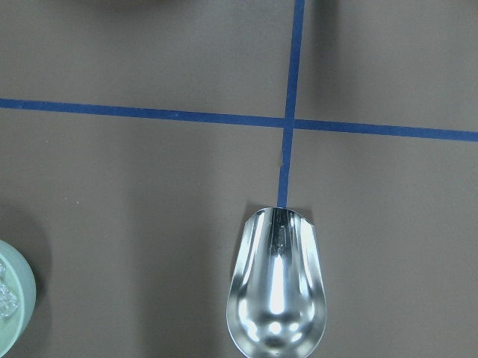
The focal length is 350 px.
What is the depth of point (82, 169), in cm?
37.4
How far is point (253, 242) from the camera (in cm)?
35.1
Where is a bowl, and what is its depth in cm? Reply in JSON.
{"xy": [19, 279], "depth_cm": 34.1}
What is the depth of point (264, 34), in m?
0.355
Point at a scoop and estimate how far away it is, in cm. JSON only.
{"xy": [276, 312], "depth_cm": 34.2}
